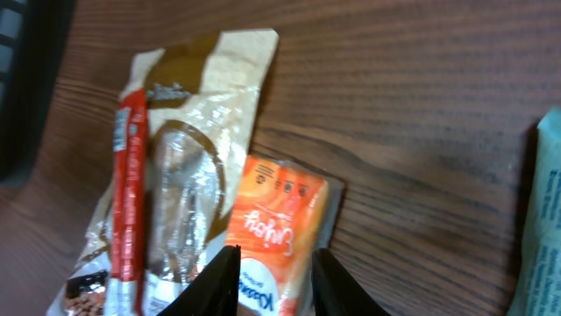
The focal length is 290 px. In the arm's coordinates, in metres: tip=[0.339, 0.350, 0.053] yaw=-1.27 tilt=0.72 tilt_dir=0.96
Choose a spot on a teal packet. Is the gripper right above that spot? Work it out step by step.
Teal packet: at (536, 301)
Where the gripper would land: (326, 240)
Error right in the picture ≈ 0.076 m
Error up in the picture ≈ -0.012 m
Picture right, in the arm's axes = (cos(yaw), sin(yaw)) = (cos(-1.27), sin(-1.27)) = (0.296, -0.955)
Picture up, in the arm's axes = (-sin(yaw), cos(yaw)) = (0.955, 0.296)
Move = error right * picture right + error up * picture up = 0.076 * (0.296, -0.955) + (-0.012) * (0.955, 0.296) = (0.011, -0.076) m
Goal = tip + move = (0.339, 0.350) + (0.011, -0.076) = (0.350, 0.274) m
Length of the move = sqrt(0.011^2 + (-0.076)^2) = 0.077 m
Lined up (within 0.02 m)? 0.077 >= 0.02, so no
